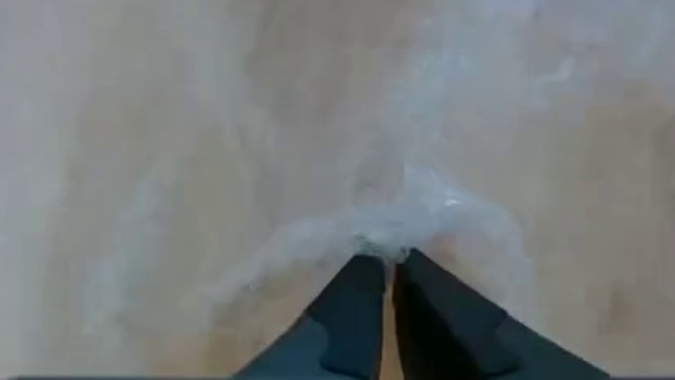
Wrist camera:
Question: Work out whether pixel (60, 176) or pixel (368, 289) is the more distant one.
Answer: Pixel (60, 176) is farther.

Question: How much distance separates the camera from pixel (68, 129)? Roughly is fine.
Answer: Looks like 0.13 meters.

Question: For the log: distance between pixel (110, 108) and pixel (68, 129)? Roughly is fine.
Answer: Estimated: 0.01 meters.

